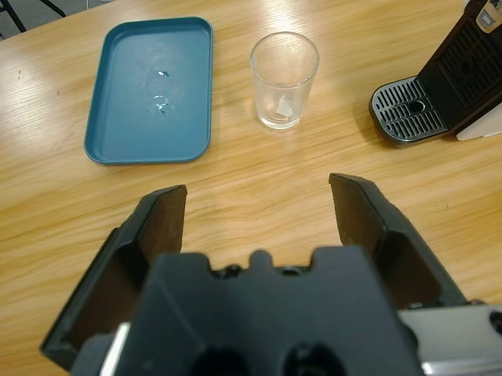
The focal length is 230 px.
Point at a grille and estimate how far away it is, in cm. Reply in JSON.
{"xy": [469, 63], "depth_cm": 22.4}
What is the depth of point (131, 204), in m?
0.298
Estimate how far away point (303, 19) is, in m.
0.359
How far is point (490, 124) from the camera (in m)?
0.260
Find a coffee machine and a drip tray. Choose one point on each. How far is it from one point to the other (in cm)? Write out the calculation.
Coffee machine: pixel (453, 97), depth ≈ 25.5 cm
Drip tray: pixel (405, 115), depth ≈ 28.3 cm
Gap across the image ≈ 4.0 cm
Depth gap = 28.3 - 25.5 = 2.8 cm
Distance = √(gap across the image² + depth gap²) = √(4.0² + 2.8²) = 4.9 cm
